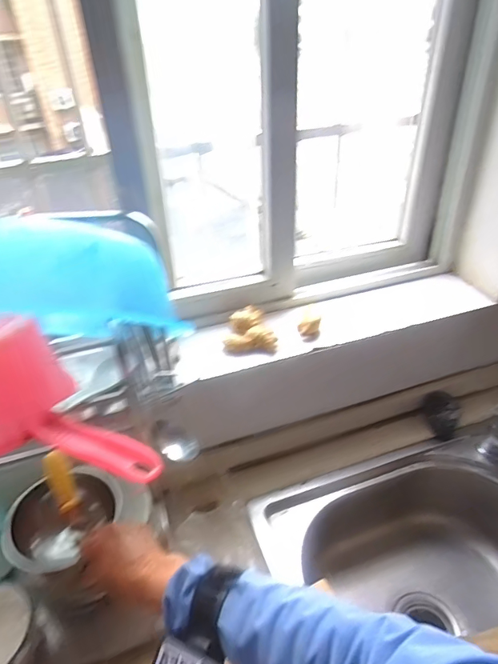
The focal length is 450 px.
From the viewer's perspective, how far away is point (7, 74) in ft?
2.250

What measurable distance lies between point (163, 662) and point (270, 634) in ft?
0.336

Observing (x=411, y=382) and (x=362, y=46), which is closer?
(x=362, y=46)

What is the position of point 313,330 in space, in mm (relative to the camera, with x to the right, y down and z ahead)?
(112, -2, 776)

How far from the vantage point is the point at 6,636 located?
52.9cm

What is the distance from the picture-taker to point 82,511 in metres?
0.562

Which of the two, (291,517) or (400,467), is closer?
(291,517)

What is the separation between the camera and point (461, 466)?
82.7 cm

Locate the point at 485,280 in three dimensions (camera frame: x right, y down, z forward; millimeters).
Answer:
(467, -102, 881)

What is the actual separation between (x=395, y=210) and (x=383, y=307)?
238mm

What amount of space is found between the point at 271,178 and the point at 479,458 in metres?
0.630

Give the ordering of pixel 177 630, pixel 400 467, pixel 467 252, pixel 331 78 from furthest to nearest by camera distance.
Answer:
pixel 331 78 > pixel 467 252 > pixel 400 467 > pixel 177 630

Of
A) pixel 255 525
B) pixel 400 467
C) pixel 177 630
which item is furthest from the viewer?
pixel 400 467

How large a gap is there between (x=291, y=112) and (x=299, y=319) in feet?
1.083

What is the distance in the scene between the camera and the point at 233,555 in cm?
64.3

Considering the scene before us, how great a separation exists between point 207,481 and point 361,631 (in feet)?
1.480

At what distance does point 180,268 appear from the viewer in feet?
2.746

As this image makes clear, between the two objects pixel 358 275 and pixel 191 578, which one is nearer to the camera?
pixel 191 578

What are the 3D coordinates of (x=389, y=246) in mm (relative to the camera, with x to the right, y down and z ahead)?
(303, -184, 963)

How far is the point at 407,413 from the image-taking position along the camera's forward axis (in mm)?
900

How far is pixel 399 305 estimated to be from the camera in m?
1.060

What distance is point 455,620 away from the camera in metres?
0.761

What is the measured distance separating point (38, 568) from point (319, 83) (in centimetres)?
105.9
